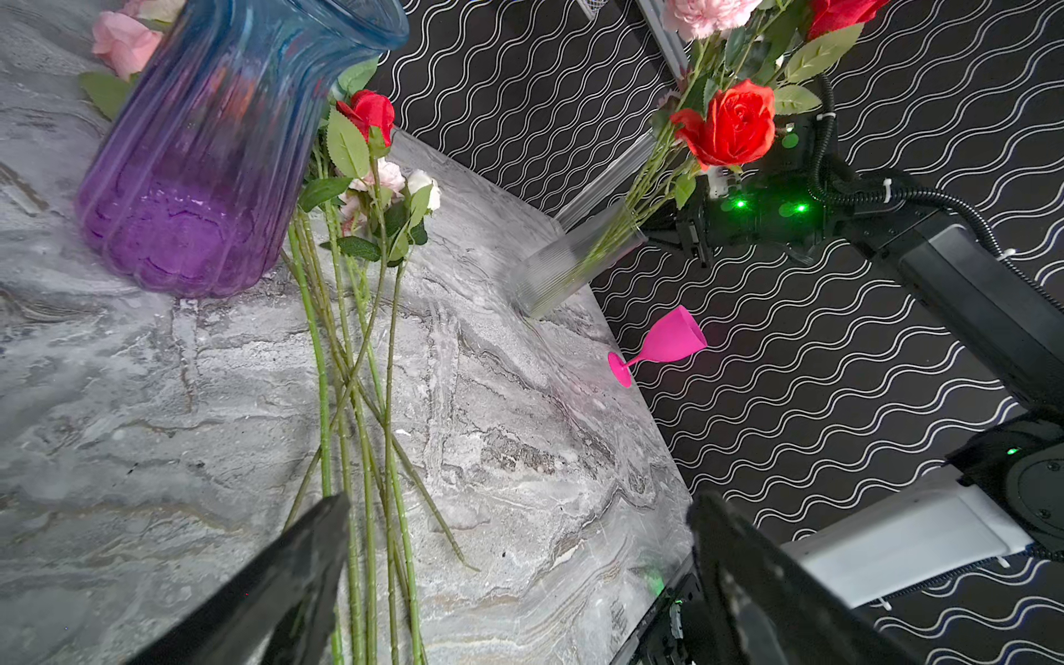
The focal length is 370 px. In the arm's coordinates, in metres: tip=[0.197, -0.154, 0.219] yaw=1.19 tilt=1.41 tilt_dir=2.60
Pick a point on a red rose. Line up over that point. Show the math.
Red rose: pixel (726, 139)
Going straight down, the gripper lands at: (227, 662)
Gap right in the picture ~ 0.121 m
Gap up in the picture ~ 0.283 m
Picture right, in the arm's axes = (cos(yaw), sin(yaw)) = (cos(1.19), sin(1.19)) = (0.372, 0.928)
Picture up, in the arm's axes = (-sin(yaw), cos(yaw)) = (-0.928, 0.372)
Move = gap right * picture right + gap up * picture up = 0.121 * (0.372, 0.928) + 0.283 * (-0.928, 0.372) = (-0.218, 0.218) m
New position = tip + move = (0.197, -0.154) + (-0.218, 0.218) = (-0.021, 0.064) m
Distance to move = sqrt((-0.218)**2 + 0.218**2) = 0.308 m
Lined up before the move (within 0.02 m)? 0.308 >= 0.02, so no
